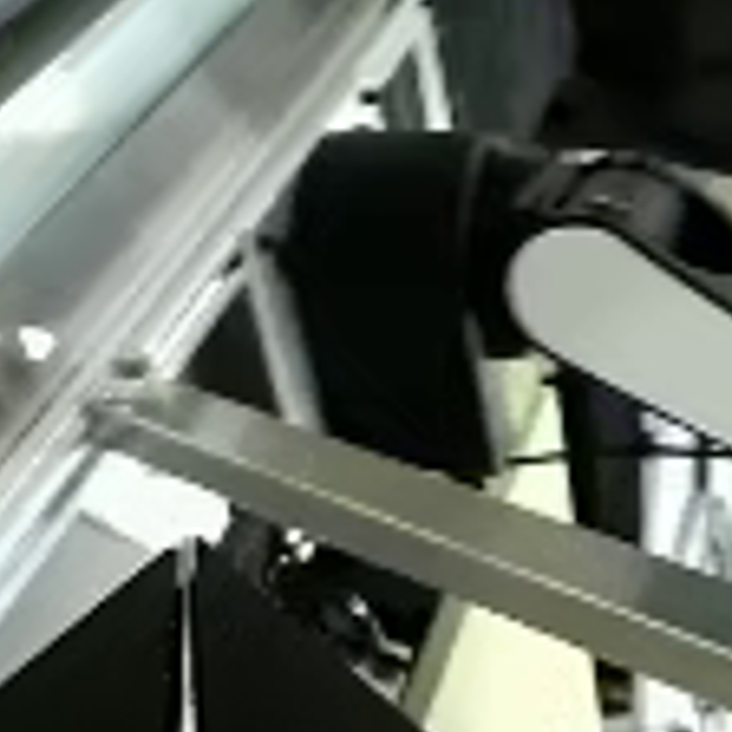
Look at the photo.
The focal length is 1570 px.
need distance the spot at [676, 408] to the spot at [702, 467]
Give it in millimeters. 1093 mm
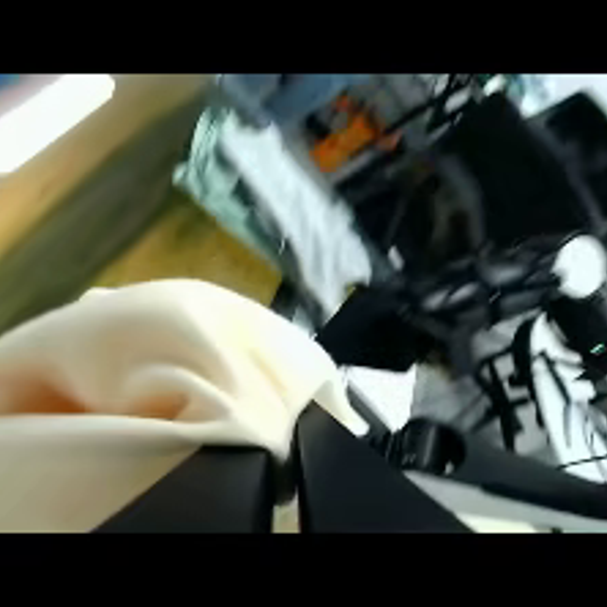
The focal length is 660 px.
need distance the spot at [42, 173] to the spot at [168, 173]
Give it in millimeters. 178 mm
